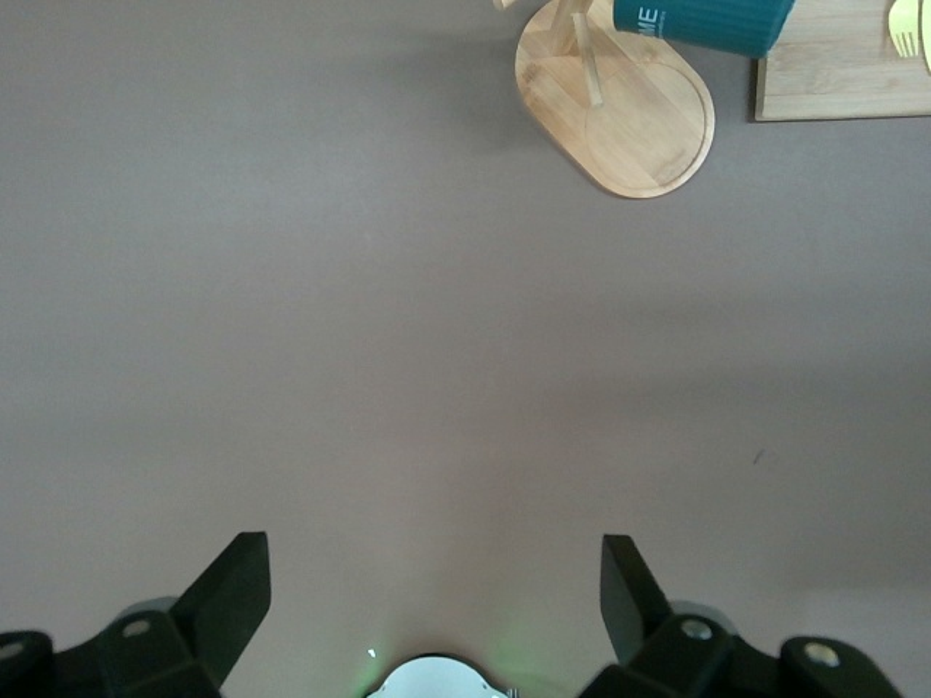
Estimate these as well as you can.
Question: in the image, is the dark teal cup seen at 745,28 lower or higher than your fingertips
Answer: Higher.

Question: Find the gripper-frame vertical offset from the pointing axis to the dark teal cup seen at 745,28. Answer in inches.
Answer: Up: 9.3 in.

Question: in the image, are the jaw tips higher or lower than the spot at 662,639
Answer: Higher.

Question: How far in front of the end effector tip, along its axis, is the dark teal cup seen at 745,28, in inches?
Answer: 7.0 in.

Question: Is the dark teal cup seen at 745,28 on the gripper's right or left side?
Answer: Right.

